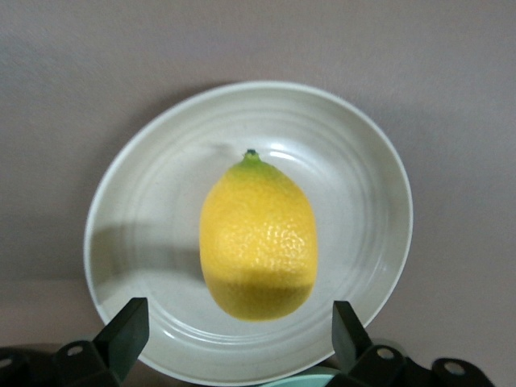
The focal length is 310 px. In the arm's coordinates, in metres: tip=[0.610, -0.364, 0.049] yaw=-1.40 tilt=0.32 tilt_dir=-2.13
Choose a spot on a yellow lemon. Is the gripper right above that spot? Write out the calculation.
Yellow lemon: pixel (259, 238)
Going straight down, the gripper lands at: (240, 315)
Error right in the image ≈ 0.008 m
Error up in the image ≈ 0.048 m
Image right, in the arm's axes = (cos(yaw), sin(yaw)) = (cos(-1.40), sin(-1.40)) = (0.170, -0.985)
Image up, in the arm's axes = (-sin(yaw), cos(yaw)) = (0.985, 0.170)
Move = error right · image right + error up · image up = 0.008 · (0.170, -0.985) + 0.048 · (0.985, 0.170) = (0.049, 0.000) m
New position = tip + move = (0.610, -0.364) + (0.049, 0.000) = (0.659, -0.364) m
Distance to move = √(0.049² + 0.000²) = 0.049 m
Lined up (within 0.02 m)? 0.049 ≥ 0.02, so no
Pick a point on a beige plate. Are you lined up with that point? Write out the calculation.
Beige plate: pixel (346, 161)
Going straight down, the gripper lands at: (240, 315)
Error right in the image ≈ 0.075 m
Error up in the image ≈ 0.070 m
Image right, in the arm's axes = (cos(yaw), sin(yaw)) = (cos(-1.40), sin(-1.40)) = (0.170, -0.985)
Image up, in the arm's axes = (-sin(yaw), cos(yaw)) = (0.985, 0.170)
Move = error right · image right + error up · image up = 0.075 · (0.170, -0.985) + 0.070 · (0.985, 0.170) = (0.082, -0.062) m
New position = tip + move = (0.610, -0.364) + (0.082, -0.062) = (0.692, -0.426) m
Distance to move = √(0.082² + (-0.062)²) = 0.103 m
Lined up (within 0.02 m)? 0.103 ≥ 0.02, so no
